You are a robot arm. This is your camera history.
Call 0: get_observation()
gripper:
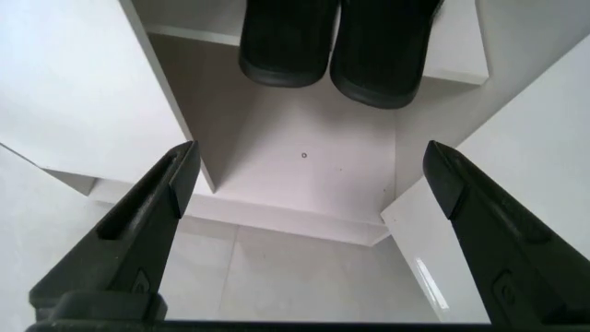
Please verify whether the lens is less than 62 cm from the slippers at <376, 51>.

Yep

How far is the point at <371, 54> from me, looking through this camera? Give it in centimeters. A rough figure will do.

Estimated at 25 cm.

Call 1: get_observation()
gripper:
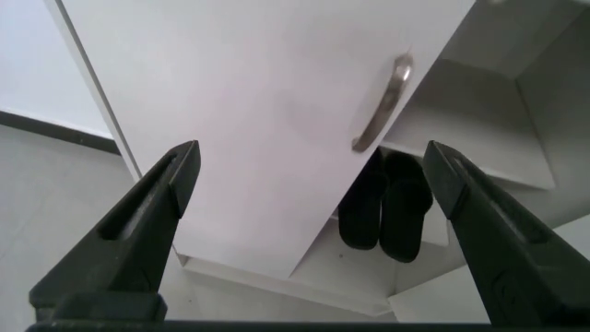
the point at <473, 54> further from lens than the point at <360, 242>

Nope

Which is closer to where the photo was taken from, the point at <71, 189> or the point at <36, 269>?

Pretty sure it's the point at <36, 269>.

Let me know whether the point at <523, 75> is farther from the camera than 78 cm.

Nope

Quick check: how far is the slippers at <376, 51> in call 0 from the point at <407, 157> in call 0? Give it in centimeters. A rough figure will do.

Roughly 22 cm.

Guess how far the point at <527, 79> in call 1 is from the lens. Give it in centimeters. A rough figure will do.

48 cm from the camera.

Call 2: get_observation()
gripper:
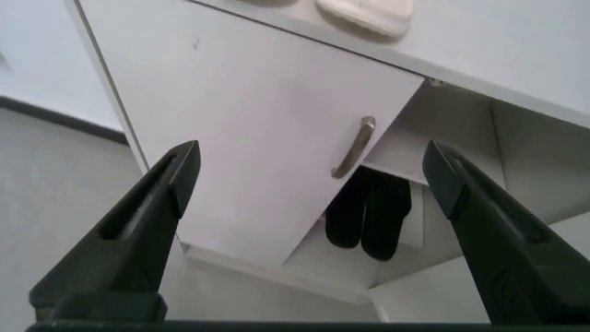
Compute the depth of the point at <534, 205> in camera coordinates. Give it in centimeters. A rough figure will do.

Somewhere near 41 cm.

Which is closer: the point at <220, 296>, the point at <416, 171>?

Looks like the point at <416, 171>.

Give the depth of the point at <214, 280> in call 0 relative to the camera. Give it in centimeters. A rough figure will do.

Depth: 55 cm.

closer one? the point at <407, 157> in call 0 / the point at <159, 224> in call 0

The point at <159, 224> in call 0, it seems.

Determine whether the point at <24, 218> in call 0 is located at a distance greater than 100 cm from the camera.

Nope

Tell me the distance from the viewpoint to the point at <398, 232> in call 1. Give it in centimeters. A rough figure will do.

The point at <398, 232> in call 1 sits about 58 cm away.

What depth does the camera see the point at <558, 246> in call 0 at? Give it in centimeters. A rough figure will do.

7 cm, roughly.

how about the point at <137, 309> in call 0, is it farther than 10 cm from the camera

Nope

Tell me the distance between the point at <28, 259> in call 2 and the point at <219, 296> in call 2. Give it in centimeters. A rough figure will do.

About 57 cm, straight-line.

